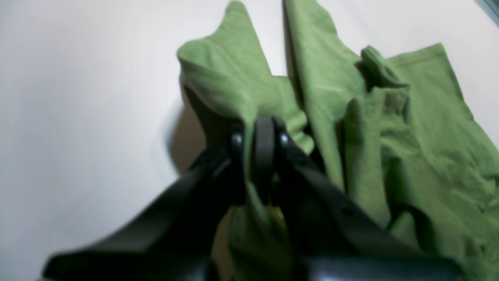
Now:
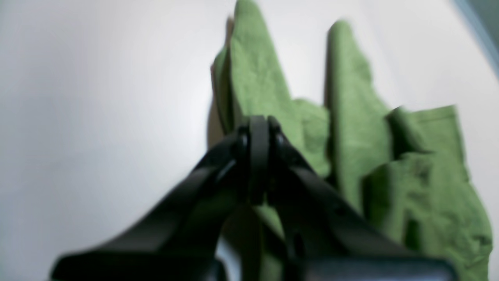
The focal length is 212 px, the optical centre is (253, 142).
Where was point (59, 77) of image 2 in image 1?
[10, 88]
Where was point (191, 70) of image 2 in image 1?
[136, 56]
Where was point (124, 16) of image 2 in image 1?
[63, 19]
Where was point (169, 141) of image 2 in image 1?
[123, 127]
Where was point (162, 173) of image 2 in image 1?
[120, 159]
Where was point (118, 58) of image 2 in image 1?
[62, 59]
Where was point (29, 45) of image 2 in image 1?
out of view
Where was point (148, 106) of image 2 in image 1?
[98, 98]
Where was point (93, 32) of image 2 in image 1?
[35, 40]
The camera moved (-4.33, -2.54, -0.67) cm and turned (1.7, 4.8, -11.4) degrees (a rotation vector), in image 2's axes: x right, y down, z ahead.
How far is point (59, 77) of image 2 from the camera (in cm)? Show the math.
Match in image 1: (10, 88)
Lens distortion: too large to triangulate
Depth: about 13.9 cm
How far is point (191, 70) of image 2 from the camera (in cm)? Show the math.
Match in image 1: (136, 56)
Lens distortion: small
Without the rotation = (136, 56) rotated by (-1.7, -4.8, 11.4) degrees = (133, 35)
Disparity in x = 133 - 191 = -58 px
Pixels from centre = 133 - 253 = -120 px
Depth = (focal length * move right - pixels from centre * move ahead) / disparity = (212 * (-4.33) - (-120) * (-0.67)) / (-58) = (-917.96 - 80.4) / (-58) = -998.36 / (-58) = 17.2 cm
